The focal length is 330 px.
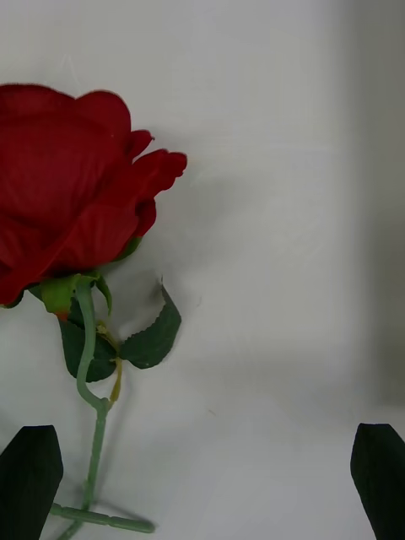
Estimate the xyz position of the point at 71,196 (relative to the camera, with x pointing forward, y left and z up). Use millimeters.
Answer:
(102, 39, 23)

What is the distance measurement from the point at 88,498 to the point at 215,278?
0.532 ft

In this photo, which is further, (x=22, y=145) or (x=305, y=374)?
(x=305, y=374)

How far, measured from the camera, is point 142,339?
6.56 inches

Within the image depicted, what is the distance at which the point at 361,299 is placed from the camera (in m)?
0.180

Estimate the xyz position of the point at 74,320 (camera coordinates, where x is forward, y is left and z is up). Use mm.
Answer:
(164, 61, -24)

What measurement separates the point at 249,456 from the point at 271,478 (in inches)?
0.95

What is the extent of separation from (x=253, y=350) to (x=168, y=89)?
14.0cm

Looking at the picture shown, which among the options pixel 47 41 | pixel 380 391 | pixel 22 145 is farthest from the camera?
pixel 380 391

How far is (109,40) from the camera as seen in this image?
144 mm

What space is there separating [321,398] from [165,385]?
0.093m

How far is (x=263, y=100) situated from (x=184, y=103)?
37 mm

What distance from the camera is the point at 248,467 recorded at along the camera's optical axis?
0.208m

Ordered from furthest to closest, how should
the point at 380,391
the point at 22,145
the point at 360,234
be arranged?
the point at 380,391, the point at 360,234, the point at 22,145

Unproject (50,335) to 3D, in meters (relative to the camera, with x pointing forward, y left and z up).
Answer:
(0.179, 0.080, -0.035)

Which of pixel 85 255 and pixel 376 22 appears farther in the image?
pixel 376 22

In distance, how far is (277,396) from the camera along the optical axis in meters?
0.195

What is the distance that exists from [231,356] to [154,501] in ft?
0.376

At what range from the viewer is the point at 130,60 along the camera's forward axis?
14.6 cm

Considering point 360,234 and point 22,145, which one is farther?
point 360,234

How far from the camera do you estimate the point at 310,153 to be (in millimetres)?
160

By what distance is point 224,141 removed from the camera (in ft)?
0.514

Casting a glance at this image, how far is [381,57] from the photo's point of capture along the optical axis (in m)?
0.150
